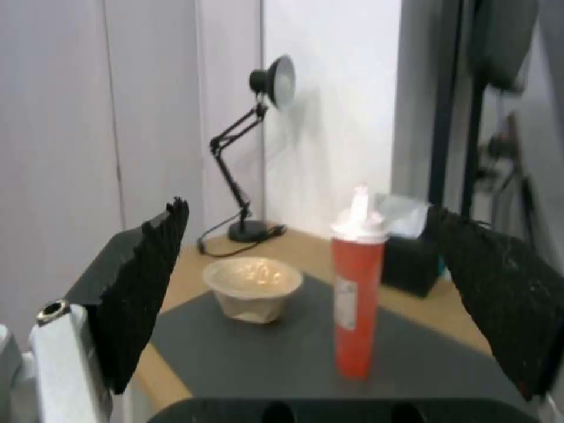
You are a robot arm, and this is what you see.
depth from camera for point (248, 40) Roughly 1.145 m from the viewpoint.
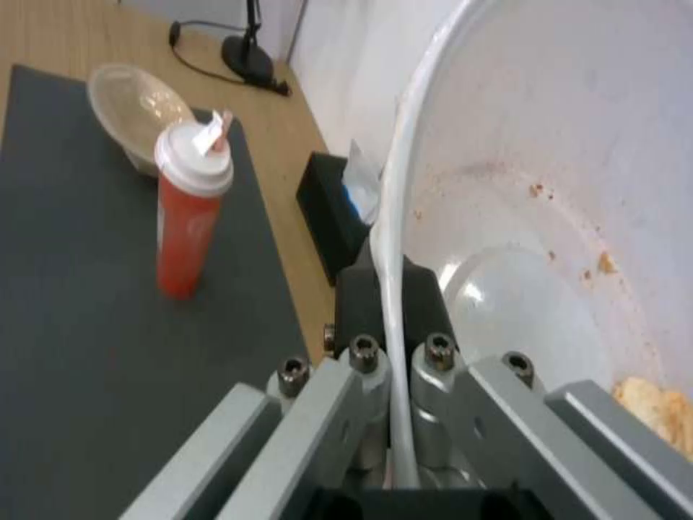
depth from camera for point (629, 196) Roughly 0.198 m from the viewpoint.
